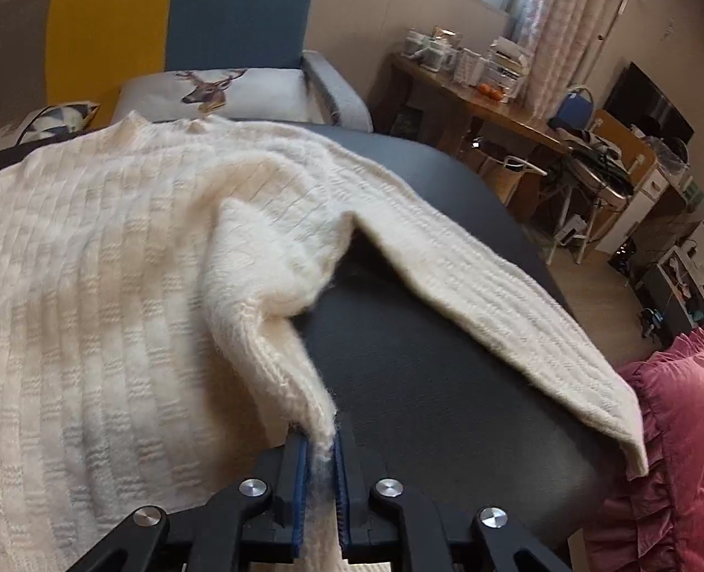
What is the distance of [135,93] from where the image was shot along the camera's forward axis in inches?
24.00

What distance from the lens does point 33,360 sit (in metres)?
0.130

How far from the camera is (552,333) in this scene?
0.260 m

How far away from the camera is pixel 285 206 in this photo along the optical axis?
0.236 meters

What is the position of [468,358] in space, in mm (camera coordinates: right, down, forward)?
(83, 49, 229)

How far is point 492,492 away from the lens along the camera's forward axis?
0.167 metres

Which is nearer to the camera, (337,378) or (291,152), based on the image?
(337,378)

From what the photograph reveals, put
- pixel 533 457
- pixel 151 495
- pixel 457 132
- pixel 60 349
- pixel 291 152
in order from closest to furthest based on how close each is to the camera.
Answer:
pixel 151 495 → pixel 60 349 → pixel 533 457 → pixel 291 152 → pixel 457 132

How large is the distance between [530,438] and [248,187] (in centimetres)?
27.0

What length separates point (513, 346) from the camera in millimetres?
241

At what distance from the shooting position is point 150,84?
61.8 cm

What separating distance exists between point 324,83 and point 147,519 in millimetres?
733

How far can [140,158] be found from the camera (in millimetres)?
253

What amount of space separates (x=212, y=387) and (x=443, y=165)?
412 millimetres

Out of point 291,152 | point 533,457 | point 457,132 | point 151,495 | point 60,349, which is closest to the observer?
point 151,495

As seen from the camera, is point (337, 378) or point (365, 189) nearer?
point (337, 378)

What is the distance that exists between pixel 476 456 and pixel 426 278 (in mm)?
134

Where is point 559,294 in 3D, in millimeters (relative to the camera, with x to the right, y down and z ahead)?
(225, 3, 321)

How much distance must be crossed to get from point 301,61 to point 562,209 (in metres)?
1.170

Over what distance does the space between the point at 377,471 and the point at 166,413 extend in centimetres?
10.9

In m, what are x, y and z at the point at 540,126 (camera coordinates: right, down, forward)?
(0.639, -0.551, 0.937)

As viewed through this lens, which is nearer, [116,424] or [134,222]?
[116,424]

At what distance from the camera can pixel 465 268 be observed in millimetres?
278
